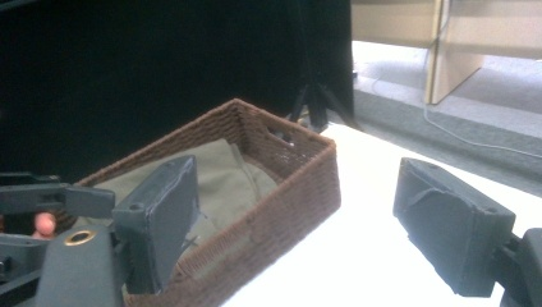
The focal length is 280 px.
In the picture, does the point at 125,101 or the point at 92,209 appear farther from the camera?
the point at 125,101

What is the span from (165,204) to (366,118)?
1.78m

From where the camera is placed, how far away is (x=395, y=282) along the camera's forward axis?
32.5 cm

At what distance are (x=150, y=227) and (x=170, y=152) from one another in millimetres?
462

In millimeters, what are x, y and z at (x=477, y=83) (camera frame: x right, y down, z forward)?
(1296, -436, 1727)

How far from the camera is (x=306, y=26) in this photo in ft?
4.23

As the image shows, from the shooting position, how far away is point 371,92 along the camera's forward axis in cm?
193.9

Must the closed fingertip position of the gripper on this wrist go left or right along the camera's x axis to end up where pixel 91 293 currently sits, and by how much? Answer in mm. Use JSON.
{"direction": "left", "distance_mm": 41}

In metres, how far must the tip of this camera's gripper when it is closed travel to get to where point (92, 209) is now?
0.21

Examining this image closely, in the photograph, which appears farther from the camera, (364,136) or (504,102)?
(504,102)

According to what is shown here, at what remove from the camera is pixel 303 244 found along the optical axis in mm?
394

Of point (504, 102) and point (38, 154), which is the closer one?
point (38, 154)

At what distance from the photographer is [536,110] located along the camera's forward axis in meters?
1.43

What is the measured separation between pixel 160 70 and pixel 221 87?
289 millimetres

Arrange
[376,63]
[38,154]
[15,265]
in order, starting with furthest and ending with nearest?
[376,63]
[38,154]
[15,265]

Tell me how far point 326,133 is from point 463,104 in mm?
1426

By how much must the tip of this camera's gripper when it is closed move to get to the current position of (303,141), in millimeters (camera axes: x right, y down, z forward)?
(40, -24, 299)

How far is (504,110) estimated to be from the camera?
1487 millimetres

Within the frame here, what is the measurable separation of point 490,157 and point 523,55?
0.47 meters

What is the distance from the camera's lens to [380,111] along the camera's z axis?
68.49 inches

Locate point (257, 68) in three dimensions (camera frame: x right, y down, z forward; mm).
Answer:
(-64, -416, 1362)

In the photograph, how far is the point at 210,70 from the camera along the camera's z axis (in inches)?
47.88

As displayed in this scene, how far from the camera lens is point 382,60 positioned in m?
2.26

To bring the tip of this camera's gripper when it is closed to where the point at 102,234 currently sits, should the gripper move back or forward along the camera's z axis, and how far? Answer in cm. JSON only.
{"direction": "back", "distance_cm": 4.9}

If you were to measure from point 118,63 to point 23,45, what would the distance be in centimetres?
25.1

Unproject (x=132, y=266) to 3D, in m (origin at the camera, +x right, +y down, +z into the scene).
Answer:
(-0.034, 0.028, 0.068)

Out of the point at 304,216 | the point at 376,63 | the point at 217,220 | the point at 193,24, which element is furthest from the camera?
the point at 376,63
